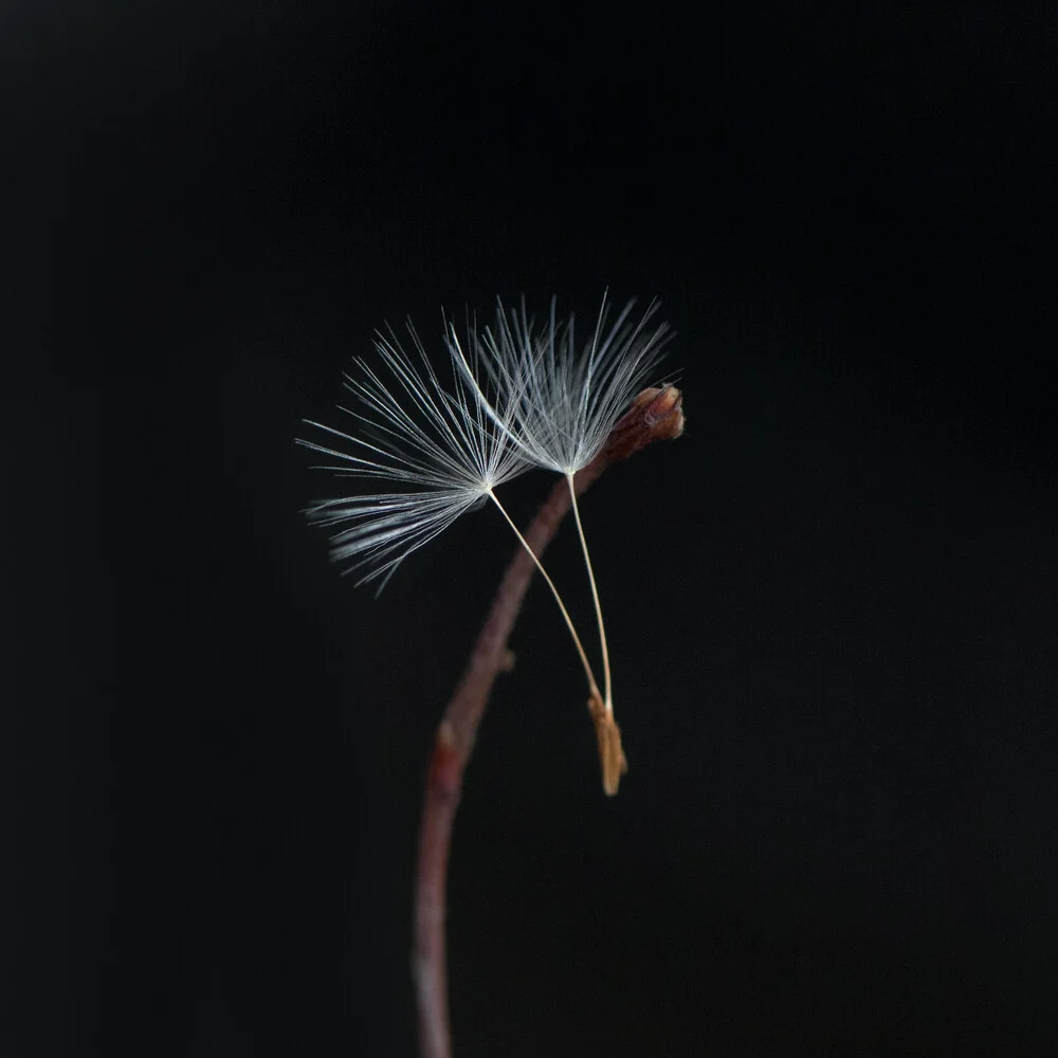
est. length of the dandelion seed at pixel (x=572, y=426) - 0.8 inches
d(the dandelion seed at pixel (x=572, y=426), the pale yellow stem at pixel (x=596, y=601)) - 0.4 inches
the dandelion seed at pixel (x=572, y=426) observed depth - 2.5 inches
